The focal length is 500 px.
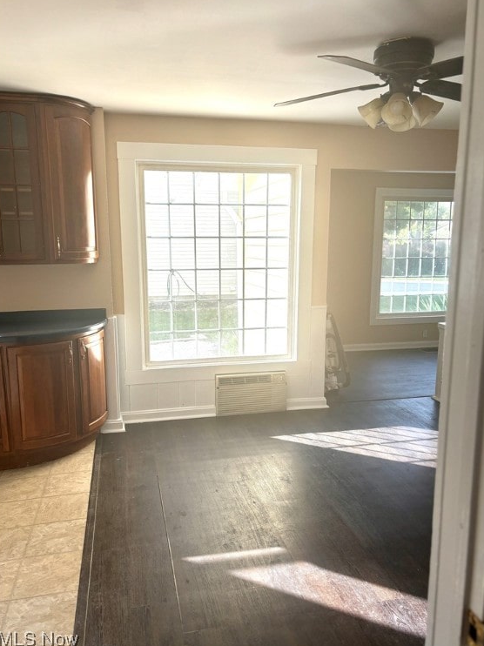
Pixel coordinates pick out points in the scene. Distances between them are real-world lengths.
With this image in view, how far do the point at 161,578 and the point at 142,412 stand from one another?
2.08 m

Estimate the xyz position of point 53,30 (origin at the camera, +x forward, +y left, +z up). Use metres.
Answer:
(2.29, 0.86, 1.33)

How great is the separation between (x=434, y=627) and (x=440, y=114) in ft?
13.2

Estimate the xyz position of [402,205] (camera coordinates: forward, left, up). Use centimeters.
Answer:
(683, -219, 161)

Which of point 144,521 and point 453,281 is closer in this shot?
point 453,281

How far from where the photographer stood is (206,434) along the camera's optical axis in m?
4.10

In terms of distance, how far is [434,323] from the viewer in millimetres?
7147

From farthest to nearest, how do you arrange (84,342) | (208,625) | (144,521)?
(84,342) > (144,521) > (208,625)

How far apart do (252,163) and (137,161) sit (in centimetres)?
96

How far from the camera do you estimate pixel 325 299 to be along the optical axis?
4.66 m

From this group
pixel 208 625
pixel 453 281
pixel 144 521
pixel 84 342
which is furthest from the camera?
pixel 84 342

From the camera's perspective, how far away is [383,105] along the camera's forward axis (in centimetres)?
253

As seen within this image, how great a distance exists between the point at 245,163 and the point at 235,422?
2.23m

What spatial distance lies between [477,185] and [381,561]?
2284 millimetres

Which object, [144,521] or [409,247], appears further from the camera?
[409,247]

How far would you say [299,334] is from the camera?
15.1 feet

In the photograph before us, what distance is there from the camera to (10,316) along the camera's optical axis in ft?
12.5

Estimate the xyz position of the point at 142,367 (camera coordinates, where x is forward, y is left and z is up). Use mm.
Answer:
(4309, 859, -386)

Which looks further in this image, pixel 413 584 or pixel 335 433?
pixel 335 433

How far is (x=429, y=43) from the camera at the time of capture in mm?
2425

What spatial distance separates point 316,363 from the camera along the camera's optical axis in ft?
15.4

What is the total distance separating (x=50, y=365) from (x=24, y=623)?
1.71m

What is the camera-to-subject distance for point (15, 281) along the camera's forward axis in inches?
150
